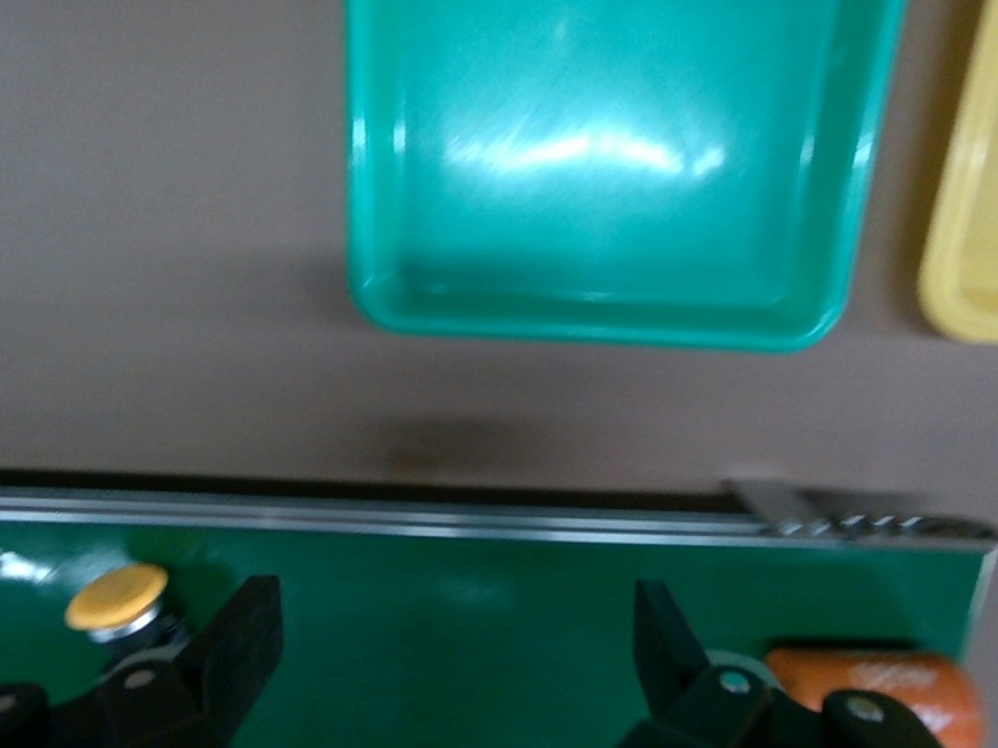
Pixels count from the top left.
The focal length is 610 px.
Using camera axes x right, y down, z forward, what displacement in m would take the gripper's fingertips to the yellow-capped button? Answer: [-0.172, 0.046, 0.117]
